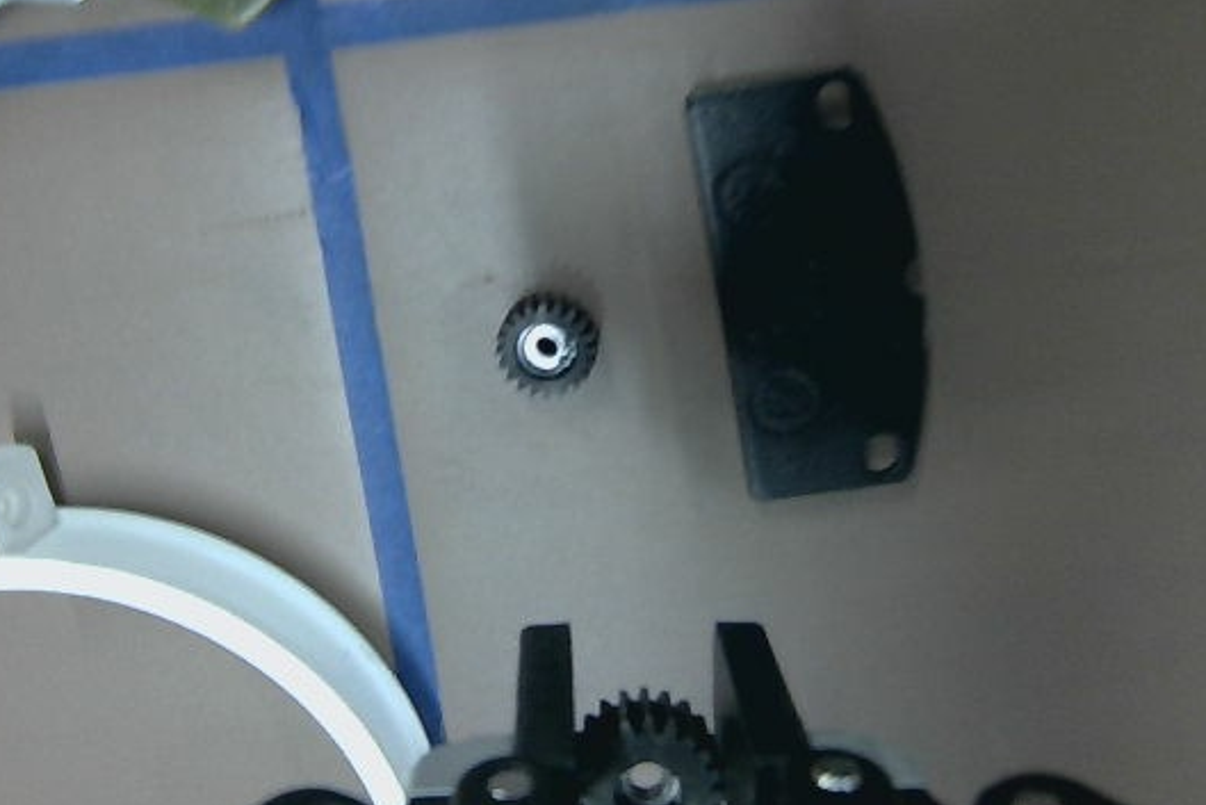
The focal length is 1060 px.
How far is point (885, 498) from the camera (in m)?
0.236
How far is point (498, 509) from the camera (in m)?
0.245
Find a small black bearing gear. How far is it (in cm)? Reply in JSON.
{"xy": [546, 345], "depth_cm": 22.8}
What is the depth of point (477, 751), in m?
0.126
